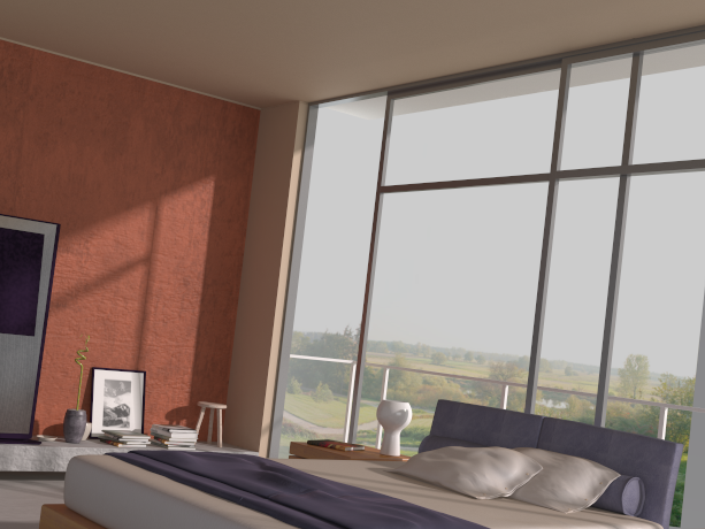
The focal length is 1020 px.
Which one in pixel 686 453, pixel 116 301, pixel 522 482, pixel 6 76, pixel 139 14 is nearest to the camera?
pixel 522 482

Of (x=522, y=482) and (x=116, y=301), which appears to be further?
(x=116, y=301)

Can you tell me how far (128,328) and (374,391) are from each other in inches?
681

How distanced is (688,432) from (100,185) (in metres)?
20.2

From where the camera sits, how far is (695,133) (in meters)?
25.4

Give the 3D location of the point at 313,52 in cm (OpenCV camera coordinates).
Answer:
(-26, -143, 695)

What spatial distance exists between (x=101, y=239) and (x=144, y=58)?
1.44 metres

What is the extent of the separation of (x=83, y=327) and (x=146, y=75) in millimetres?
2051

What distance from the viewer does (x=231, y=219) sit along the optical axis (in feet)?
28.5

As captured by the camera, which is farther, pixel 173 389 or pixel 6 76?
pixel 173 389

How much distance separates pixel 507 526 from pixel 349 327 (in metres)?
21.0

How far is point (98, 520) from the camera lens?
14.5 ft

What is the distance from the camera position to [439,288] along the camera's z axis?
25198 mm

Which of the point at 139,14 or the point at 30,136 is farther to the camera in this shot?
the point at 30,136

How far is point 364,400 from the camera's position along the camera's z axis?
82.0 ft

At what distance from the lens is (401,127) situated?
25.5 metres

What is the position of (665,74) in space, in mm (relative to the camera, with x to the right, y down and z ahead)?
(7716, -4685, 25529)

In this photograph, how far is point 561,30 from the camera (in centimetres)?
594

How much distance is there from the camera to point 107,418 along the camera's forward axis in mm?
7902

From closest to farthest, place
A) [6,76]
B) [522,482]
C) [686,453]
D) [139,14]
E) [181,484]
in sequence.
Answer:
[181,484] → [522,482] → [139,14] → [6,76] → [686,453]

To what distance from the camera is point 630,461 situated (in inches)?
199

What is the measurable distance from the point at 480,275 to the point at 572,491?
20.5 m

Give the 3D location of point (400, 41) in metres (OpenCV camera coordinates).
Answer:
(0.30, -1.40, 6.50)
